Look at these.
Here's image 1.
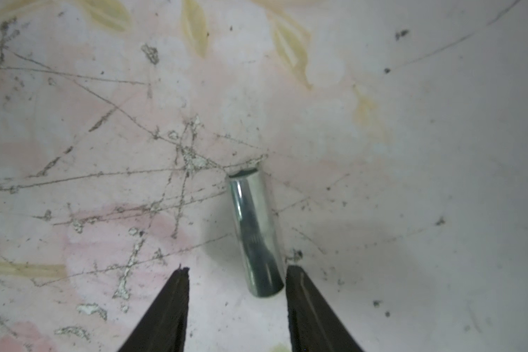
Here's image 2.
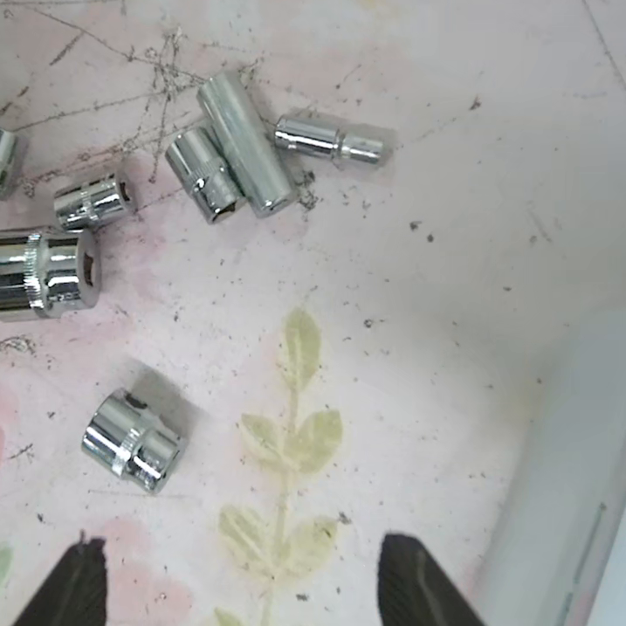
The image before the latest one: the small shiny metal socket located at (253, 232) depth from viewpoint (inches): 4.0
